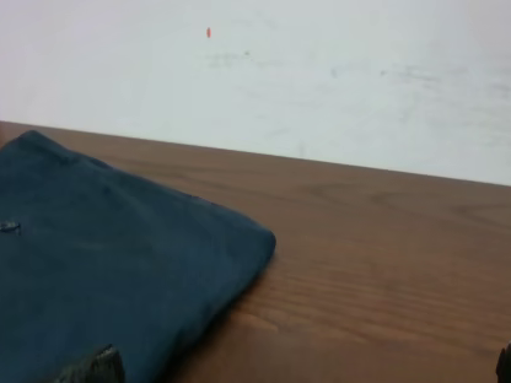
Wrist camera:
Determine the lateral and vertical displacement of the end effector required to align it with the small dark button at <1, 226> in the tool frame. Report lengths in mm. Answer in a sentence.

It's 201 mm left and 43 mm down in the gripper's frame.

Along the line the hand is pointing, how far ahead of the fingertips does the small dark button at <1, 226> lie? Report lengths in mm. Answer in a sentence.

The remaining forward travel before the fingers are even with the small dark button at <1, 226> is 157 mm.

